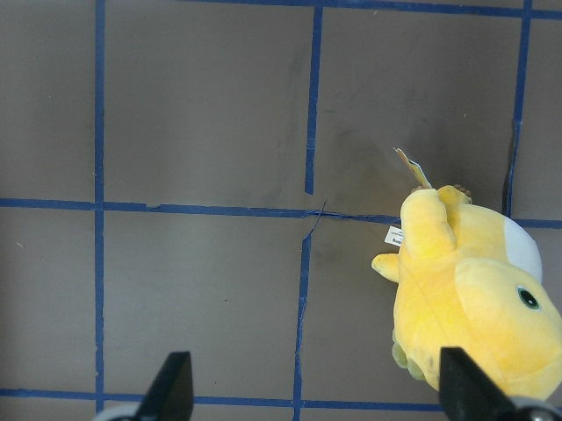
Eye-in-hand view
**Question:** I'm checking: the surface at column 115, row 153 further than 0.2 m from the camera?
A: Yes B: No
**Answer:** A

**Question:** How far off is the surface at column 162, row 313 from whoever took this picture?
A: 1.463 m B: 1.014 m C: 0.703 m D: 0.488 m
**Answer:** D

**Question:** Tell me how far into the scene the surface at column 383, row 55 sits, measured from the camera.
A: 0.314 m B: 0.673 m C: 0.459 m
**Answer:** C

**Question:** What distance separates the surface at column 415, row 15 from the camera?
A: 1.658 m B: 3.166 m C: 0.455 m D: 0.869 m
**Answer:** C

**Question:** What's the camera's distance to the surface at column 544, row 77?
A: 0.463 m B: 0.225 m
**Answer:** A

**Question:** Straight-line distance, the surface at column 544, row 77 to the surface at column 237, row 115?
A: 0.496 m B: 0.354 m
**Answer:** B

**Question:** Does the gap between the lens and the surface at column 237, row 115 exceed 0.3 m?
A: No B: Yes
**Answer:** B

